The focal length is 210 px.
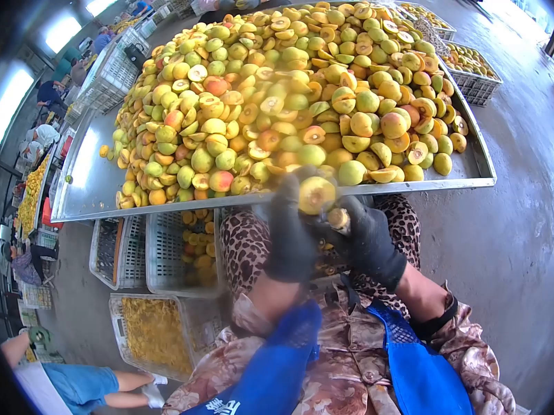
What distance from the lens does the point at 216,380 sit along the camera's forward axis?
6.82 inches

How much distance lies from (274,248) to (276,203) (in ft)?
0.210

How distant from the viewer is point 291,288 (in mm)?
307

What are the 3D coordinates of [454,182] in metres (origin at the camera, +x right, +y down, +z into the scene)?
(0.421, -0.061, 0.376)

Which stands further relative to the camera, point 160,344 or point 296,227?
point 160,344

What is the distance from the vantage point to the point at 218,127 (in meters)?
0.512

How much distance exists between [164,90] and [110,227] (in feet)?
2.496

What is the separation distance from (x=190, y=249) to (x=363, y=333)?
2.975ft

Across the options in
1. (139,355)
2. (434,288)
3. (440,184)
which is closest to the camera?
(434,288)

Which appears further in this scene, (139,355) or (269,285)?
(139,355)

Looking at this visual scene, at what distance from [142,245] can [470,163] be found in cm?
139.8

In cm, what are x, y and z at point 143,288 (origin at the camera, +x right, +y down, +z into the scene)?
(-74.8, 43.7, 94.3)

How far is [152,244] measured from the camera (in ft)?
2.492

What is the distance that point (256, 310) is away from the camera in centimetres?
29.8

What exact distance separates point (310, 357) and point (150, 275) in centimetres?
77.1

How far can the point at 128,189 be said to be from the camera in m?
0.610

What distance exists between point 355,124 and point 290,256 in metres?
0.331

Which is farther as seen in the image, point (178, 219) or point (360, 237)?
point (178, 219)

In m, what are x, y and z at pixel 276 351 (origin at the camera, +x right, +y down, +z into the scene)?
(-0.004, 0.156, 0.192)

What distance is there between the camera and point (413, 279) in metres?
0.254

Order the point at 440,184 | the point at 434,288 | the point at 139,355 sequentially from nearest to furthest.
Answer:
the point at 434,288 < the point at 440,184 < the point at 139,355

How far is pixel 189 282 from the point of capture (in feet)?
2.998

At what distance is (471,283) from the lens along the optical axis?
612 millimetres
